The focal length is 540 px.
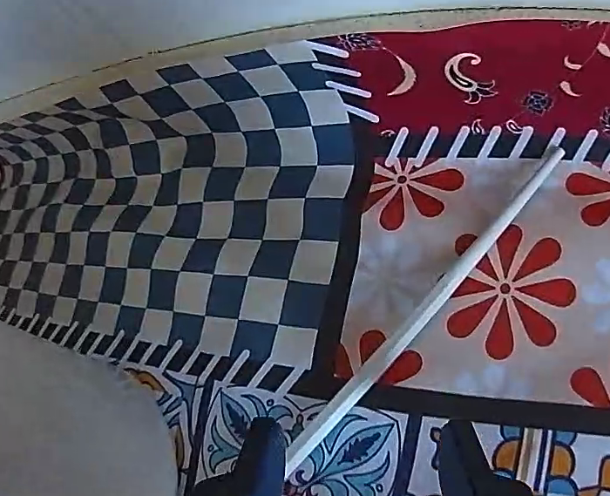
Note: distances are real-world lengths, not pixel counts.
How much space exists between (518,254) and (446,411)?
0.159ft

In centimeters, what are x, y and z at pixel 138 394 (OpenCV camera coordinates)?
(-5.6, 4.8, 16.9)

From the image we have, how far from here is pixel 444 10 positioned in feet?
0.451

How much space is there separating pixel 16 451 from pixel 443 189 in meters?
0.140

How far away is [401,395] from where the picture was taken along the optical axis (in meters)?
0.144

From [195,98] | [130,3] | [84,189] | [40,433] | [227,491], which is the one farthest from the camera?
[84,189]

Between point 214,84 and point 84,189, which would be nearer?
point 214,84

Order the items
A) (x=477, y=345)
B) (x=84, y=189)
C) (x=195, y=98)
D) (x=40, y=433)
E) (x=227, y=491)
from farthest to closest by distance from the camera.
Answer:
(x=84, y=189) → (x=195, y=98) → (x=477, y=345) → (x=40, y=433) → (x=227, y=491)

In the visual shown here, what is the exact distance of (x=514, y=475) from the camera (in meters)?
0.121

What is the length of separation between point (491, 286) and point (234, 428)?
0.089m

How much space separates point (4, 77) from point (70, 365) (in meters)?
0.159

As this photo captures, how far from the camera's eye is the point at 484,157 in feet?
0.525

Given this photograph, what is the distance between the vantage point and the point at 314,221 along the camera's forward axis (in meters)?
0.178

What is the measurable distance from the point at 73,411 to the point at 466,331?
4.34 inches

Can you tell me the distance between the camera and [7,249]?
25.9 centimetres

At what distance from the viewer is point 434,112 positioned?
0.161m

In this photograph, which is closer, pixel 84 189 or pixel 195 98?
pixel 195 98

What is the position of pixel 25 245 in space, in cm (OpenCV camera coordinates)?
(-14.4, -0.4, 25.1)

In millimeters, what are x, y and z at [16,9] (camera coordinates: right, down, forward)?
(-114, -95, 174)

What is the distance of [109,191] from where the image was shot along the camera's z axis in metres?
0.234

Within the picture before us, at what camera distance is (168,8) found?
0.166m

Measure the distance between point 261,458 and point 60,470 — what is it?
0.059 meters

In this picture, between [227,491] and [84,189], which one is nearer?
[227,491]
